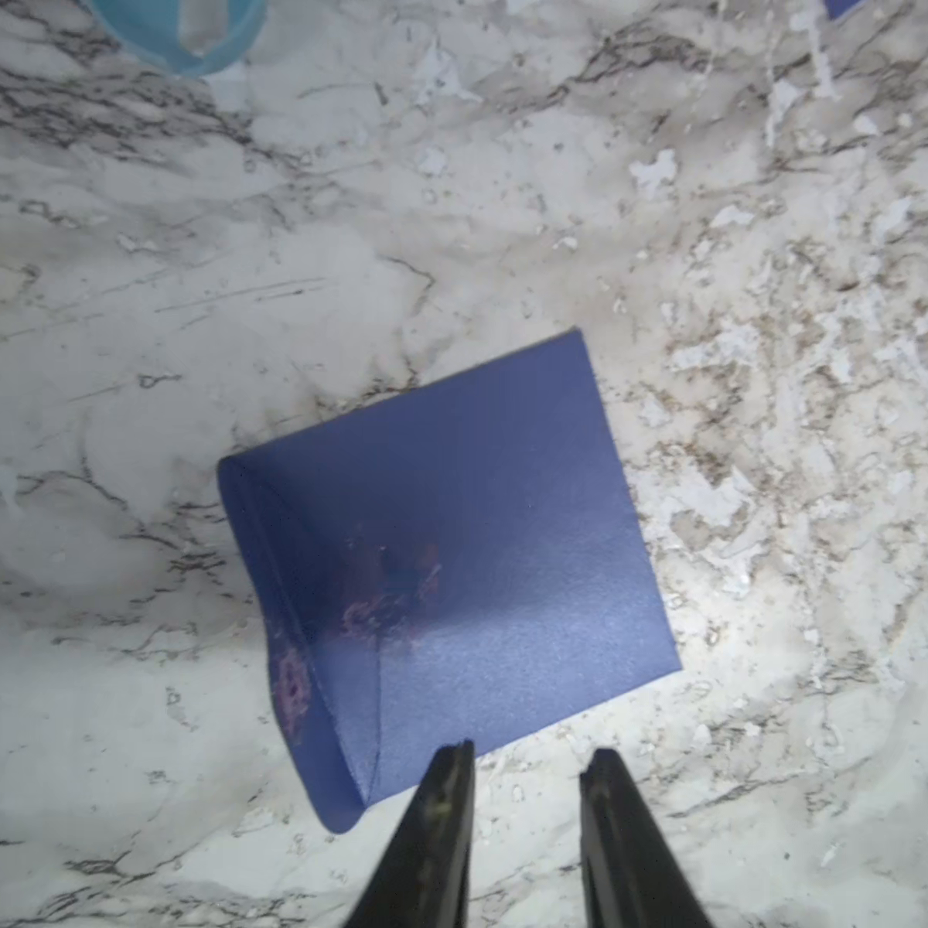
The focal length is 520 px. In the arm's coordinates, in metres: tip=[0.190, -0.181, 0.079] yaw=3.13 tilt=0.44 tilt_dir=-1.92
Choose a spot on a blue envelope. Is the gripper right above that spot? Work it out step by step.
Blue envelope: at (476, 520)
Spot straight below the gripper: (485, 628)
Gap right in the image ≈ -0.002 m
Gap up in the image ≈ 0.032 m
Image right, in the arm's axes = (cos(yaw), sin(yaw)) = (cos(3.13), sin(3.13)) = (-1.000, 0.012)
Image up, in the arm's axes = (-sin(yaw), cos(yaw)) = (-0.012, -1.000)
Move = gap right * image right + gap up * image up = -0.002 * (-1.000, 0.012) + 0.032 * (-0.012, -1.000) = (0.002, -0.032) m
Goal = tip + move = (0.190, -0.181) + (0.002, -0.032) = (0.192, -0.213) m
Length of the move = sqrt(0.002^2 + (-0.032)^2) = 0.032 m
Lined up (within 0.02 m)? 0.032 >= 0.02, so no
